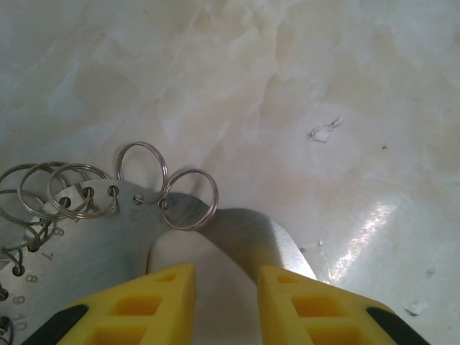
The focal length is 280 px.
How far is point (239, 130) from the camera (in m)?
0.113
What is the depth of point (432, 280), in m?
0.111
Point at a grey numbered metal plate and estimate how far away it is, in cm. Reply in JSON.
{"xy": [88, 255], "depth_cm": 10.5}
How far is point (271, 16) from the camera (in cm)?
11.9
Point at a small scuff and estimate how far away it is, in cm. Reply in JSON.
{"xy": [320, 134], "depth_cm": 11.5}
